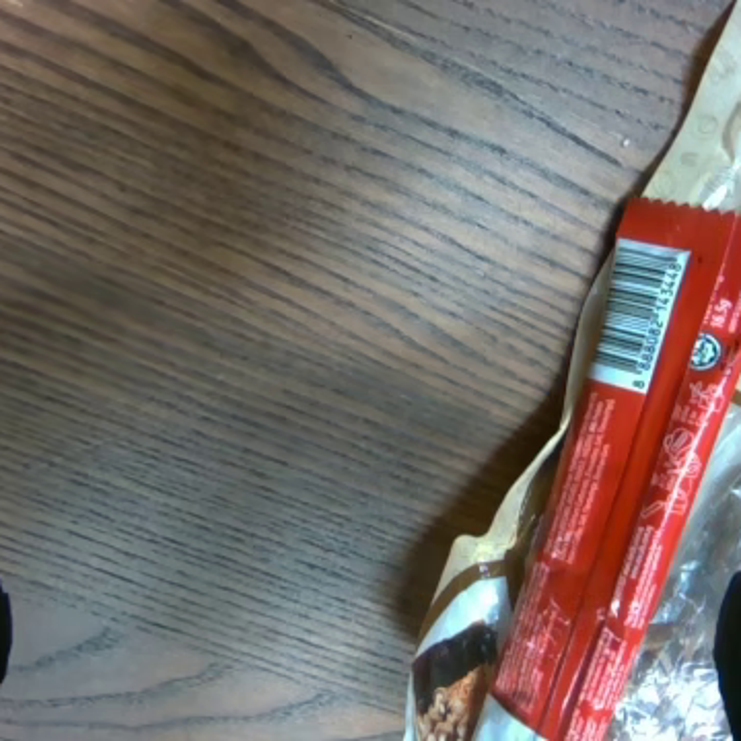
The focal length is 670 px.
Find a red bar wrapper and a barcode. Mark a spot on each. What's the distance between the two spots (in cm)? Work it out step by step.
Red bar wrapper: at (696, 258), depth ≈ 14.4 cm
Barcode: at (647, 264), depth ≈ 14.9 cm
Gap in the image plane ≈ 0.9 cm
Depth gap = 14.9 − 14.4 = 0.5 cm
Total distance = √(gap in the image plane² + depth gap²) = √(0.9² + 0.5²) = 1.0 cm
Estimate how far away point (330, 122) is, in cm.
14.9
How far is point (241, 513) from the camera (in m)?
0.172
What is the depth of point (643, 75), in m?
0.150
